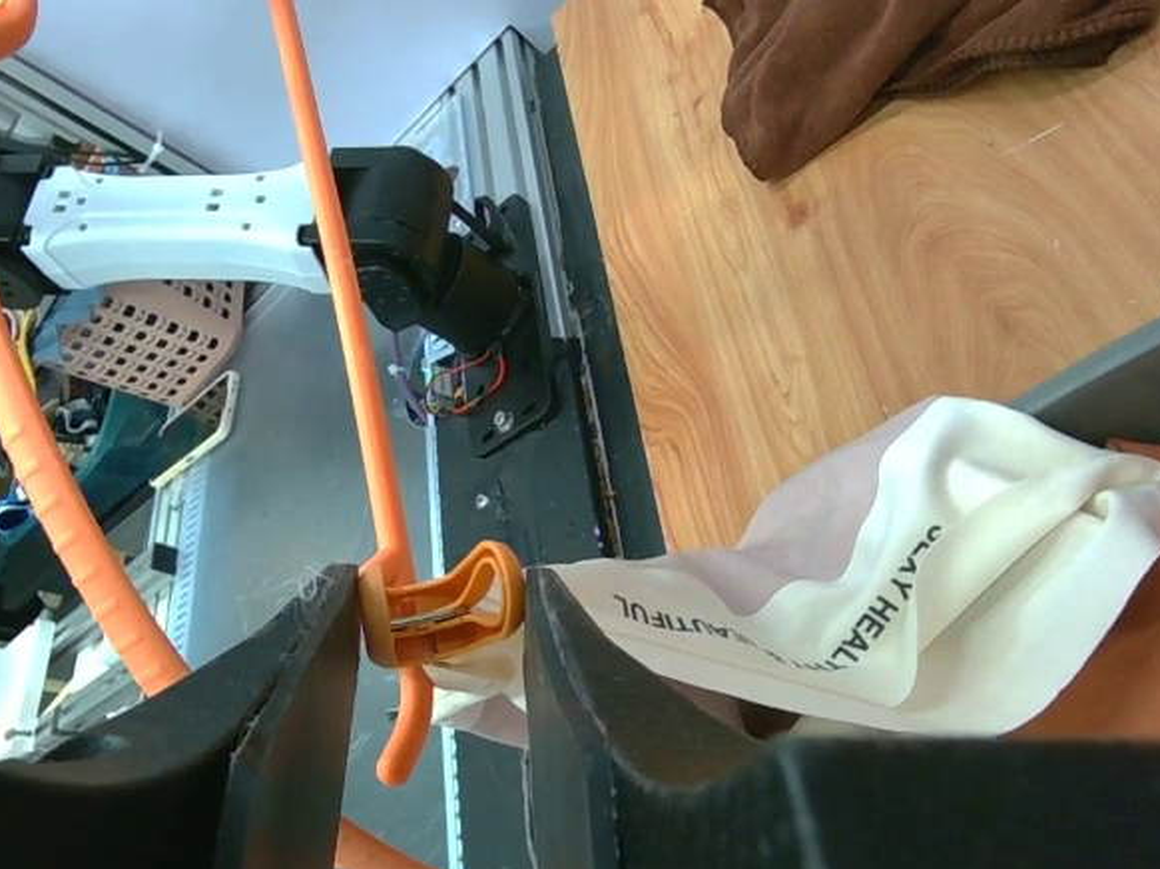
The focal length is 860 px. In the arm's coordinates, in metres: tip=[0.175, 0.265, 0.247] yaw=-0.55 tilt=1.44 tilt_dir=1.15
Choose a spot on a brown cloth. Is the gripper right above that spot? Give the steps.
Brown cloth: at (830, 54)
Going straight down, the gripper lands at: (459, 591)
Gap right in the image ~ 0.040 m
Gap up in the image ~ 0.318 m
Image right, in the arm's axes = (cos(yaw), sin(yaw)) = (cos(-0.55), sin(-0.55)) = (0.853, -0.523)
Image up, in the arm's axes = (-sin(yaw), cos(yaw)) = (0.523, 0.853)
Move = gap right * image right + gap up * image up = 0.040 * (0.853, -0.523) + 0.318 * (0.523, 0.853) = (0.200, 0.250) m
Goal = tip + move = (0.175, 0.265) + (0.200, 0.250) = (0.375, 0.515) m
Distance to move = sqrt(0.200**2 + 0.250**2) = 0.320 m
Lined up (within 0.02 m)? 0.320 >= 0.02, so no
